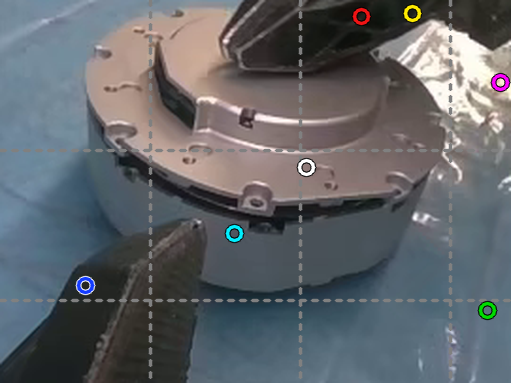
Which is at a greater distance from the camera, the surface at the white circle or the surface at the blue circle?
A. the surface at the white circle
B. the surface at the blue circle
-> A. the surface at the white circle
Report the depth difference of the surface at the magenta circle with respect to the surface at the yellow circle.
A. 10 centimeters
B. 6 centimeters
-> A. 10 centimeters
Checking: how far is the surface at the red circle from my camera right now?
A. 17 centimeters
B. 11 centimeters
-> A. 17 centimeters
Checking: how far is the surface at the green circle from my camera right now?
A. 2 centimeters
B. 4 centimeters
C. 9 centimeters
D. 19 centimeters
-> D. 19 centimeters
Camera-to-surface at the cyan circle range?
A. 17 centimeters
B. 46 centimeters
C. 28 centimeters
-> A. 17 centimeters
